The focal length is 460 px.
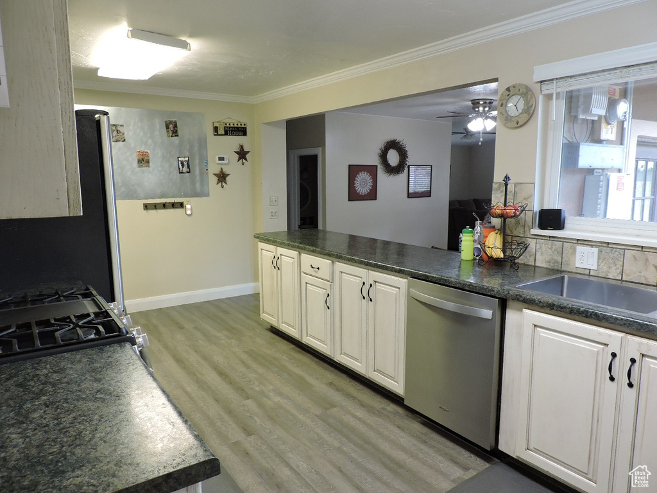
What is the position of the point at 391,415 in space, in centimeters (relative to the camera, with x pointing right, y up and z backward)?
(38, -103, -279)

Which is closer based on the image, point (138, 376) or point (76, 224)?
point (138, 376)

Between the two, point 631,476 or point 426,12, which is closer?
point 631,476

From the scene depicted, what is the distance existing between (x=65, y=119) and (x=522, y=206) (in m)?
2.55

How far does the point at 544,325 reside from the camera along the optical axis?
2039 mm

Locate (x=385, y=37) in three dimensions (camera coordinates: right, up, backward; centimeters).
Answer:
(37, 137, -299)

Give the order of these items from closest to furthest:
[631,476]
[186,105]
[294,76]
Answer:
[631,476]
[294,76]
[186,105]

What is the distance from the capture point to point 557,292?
95.7 inches

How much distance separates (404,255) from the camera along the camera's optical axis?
10.1ft

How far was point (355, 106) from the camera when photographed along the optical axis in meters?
3.90

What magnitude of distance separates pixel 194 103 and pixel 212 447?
3785 millimetres

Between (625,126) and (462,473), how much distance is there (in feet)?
6.60

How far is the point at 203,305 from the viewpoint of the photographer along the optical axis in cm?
518

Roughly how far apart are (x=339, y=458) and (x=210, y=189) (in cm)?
365

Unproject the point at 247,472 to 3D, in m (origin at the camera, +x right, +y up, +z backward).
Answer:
(-0.40, -1.12, -2.26)

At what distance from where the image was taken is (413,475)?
7.26ft

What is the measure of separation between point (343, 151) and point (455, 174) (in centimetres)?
525

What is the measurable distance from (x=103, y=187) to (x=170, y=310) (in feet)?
10.0

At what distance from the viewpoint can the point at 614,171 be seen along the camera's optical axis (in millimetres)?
2529

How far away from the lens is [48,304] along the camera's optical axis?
1739 millimetres

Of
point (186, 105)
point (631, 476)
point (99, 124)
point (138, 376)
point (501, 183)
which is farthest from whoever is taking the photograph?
point (186, 105)

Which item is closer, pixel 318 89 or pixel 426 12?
pixel 426 12

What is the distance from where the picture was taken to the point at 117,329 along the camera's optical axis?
1.49 m
